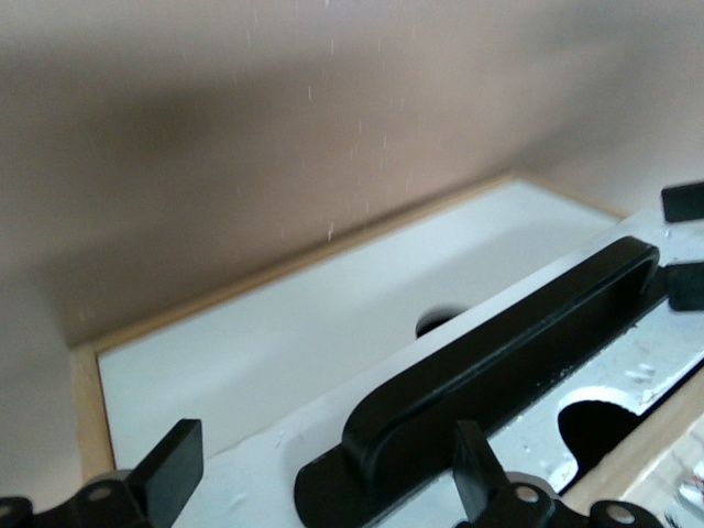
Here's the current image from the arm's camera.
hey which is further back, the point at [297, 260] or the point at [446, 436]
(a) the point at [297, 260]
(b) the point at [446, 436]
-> (a) the point at [297, 260]
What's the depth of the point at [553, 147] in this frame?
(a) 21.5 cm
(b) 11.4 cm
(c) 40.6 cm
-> (c) 40.6 cm
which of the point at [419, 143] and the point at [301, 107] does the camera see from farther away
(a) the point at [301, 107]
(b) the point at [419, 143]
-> (b) the point at [419, 143]
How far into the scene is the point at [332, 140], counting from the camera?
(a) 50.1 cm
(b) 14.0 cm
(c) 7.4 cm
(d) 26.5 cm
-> (d) 26.5 cm
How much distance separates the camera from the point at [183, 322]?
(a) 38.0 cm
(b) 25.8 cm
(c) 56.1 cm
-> (b) 25.8 cm
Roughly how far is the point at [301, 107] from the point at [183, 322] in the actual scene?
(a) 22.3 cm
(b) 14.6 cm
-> (b) 14.6 cm
